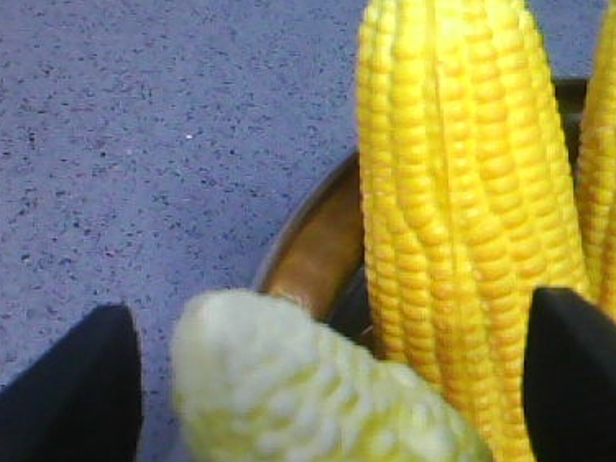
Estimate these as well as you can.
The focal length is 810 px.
Tell me the distance between pixel <275, 35> and pixel <280, 285>. Measure in mm.
Answer: Just about 263 mm.
If you measured straight from pixel <189, 316> to pixel <556, 232> with a ruler, what would you get in mm?
Answer: About 99 mm apart.
Find the distance between pixel <275, 35> and the camera. Measure in mm.
Answer: About 415 mm from the camera.
Looking at this photo, what's the depth of pixel <189, 316> in mm?
Answer: Close to 96 mm.
